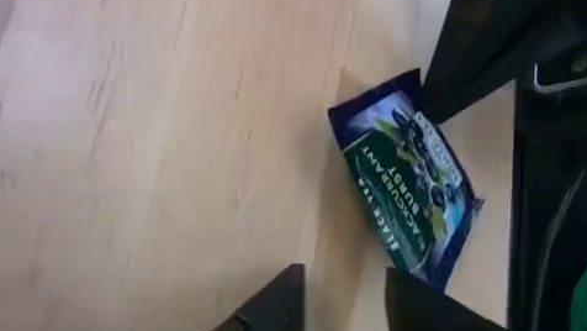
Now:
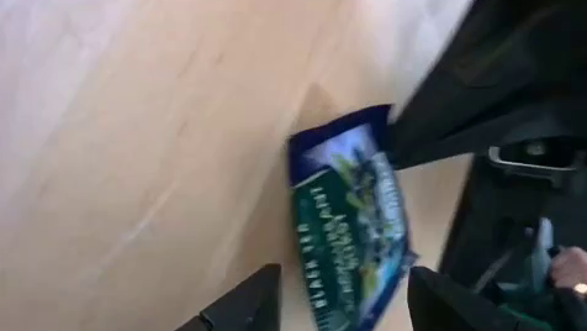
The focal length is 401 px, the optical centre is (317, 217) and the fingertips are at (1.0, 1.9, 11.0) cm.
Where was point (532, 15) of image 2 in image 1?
out of view
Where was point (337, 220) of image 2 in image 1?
[391, 172]
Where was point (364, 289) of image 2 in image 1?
[433, 231]
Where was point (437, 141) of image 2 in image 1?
[468, 85]
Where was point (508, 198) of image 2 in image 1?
[562, 123]
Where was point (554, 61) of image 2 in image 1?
out of view
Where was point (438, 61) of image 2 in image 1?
[447, 13]
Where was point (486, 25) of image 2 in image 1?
out of view
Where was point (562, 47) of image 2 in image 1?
out of view
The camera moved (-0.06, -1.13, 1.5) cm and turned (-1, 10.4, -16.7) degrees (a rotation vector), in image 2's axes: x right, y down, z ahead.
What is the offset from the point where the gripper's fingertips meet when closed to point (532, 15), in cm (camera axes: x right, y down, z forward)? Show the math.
In image 1: out of view, so can't triangulate
Depth by eye ≈ 11.1 cm
Right of the camera = (x − centre x) × depth / focal length = (532 − 317) × 11.1 / 401 = 6.0 cm
Down from the camera = (y − centre y) × depth / focal length = (15 − 217) × 11.1 / 401 = -5.6 cm
From the fingertips = (right, down, depth) − fingertips = (6.0, -5.6, 11.1) − (1.0, 1.9, 11.0) = (5.0, -7.5, 0.1) cm
Would the fingertips close on that exact spot? no
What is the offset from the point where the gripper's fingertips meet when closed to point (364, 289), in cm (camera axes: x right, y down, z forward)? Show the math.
In image 1: (433, 231)
Lens distortion: small
With the camera's turn undone = (433, 231) rotated by (1, -10.4, 16.7) degrees = (351, 245)
Disparity in y = 245 − 289 = -44 px
Pixels from centre = 245 − 217 = 28 px
Depth = (focal length × move down − pixels from centre × move ahead) / disparity = (401 × (-1.13) − 28 × 1.5) / (-44) = (-453.13 − 42) / (-44) = -495.13 / (-44) = 11.3 cm
Right of the camera = (x − centre x) × depth / focal length = (364 − 317) × 11.3 / 401 = 1.3 cm
Down from the camera = (y − centre y) × depth / focal length = (289 − 217) × 11.3 / 401 = 2.0 cm
From the fingertips = (right, down, depth) − fingertips = (1.3, 2.0, 11.3) − (1.0, 1.9, 11.0) = (0.3, 0.1, 0.3) cm
Would the fingertips close on that exact spot? yes
